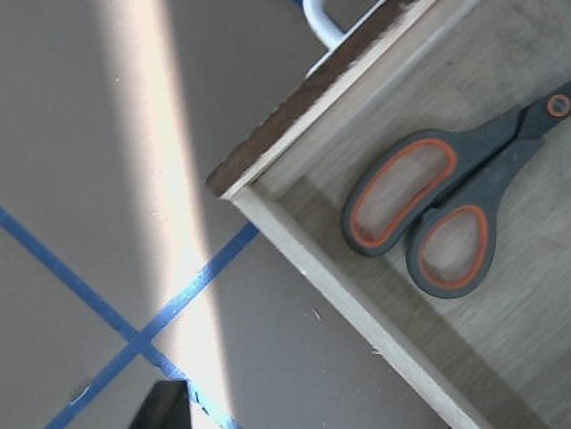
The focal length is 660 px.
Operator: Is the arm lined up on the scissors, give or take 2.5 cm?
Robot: no
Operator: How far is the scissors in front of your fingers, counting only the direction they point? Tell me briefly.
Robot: About 16.1 cm along the axis.
